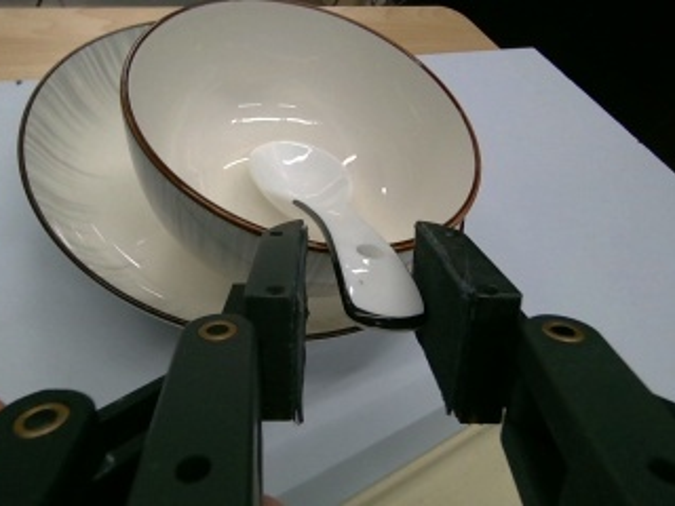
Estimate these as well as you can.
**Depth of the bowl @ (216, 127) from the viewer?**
6.7 inches

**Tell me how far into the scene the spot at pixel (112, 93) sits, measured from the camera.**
7.7 inches

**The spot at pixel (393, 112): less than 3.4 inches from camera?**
Nope

